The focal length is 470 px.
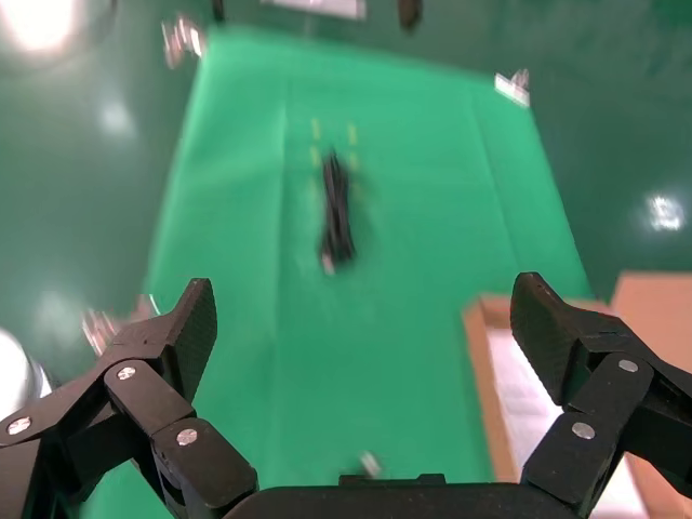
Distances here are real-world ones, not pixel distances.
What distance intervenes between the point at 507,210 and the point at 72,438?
1.992 ft

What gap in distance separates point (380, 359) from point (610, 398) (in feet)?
1.33

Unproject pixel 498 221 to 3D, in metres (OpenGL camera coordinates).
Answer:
(0.197, 0.049, -0.615)

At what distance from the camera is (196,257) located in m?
0.47

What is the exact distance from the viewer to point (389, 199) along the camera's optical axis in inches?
22.67

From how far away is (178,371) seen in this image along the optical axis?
0.11 meters

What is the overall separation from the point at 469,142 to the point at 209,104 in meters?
0.35

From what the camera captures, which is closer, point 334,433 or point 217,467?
point 217,467

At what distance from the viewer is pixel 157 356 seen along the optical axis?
0.343 feet

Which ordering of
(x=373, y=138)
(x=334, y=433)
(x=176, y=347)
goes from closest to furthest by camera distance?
(x=176, y=347) → (x=334, y=433) → (x=373, y=138)

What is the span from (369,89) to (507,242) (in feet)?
0.90

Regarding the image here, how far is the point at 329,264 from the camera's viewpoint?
1.686 ft

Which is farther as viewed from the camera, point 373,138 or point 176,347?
point 373,138

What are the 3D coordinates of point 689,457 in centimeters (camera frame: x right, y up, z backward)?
(6.8, -3.9, -9.4)

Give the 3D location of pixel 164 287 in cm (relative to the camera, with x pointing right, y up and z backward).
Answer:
(-17.6, -2.7, -45.1)

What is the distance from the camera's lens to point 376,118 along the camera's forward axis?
62.4 cm

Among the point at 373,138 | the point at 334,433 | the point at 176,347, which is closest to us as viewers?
the point at 176,347

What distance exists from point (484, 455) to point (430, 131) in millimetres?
409

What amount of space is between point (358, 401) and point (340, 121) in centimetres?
34.5

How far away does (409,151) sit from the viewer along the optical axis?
61.6cm

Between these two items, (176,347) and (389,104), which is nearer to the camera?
(176,347)

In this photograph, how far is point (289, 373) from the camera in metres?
0.45

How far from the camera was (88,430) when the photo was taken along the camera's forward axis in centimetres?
8.9
